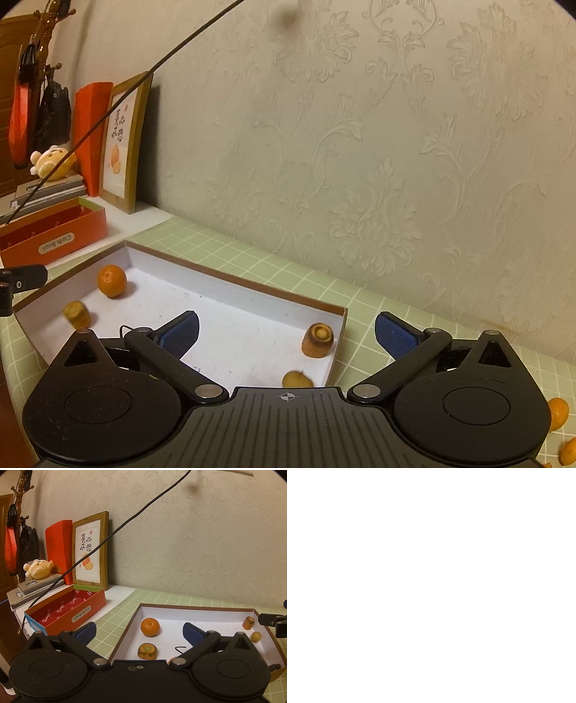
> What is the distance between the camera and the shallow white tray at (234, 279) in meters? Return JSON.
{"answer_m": 0.308}
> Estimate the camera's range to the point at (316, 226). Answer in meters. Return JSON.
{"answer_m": 0.423}
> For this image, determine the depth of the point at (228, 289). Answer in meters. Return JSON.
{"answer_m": 0.315}
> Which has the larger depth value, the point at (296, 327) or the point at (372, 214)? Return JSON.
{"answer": "point at (372, 214)"}
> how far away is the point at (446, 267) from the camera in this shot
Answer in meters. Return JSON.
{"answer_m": 0.328}
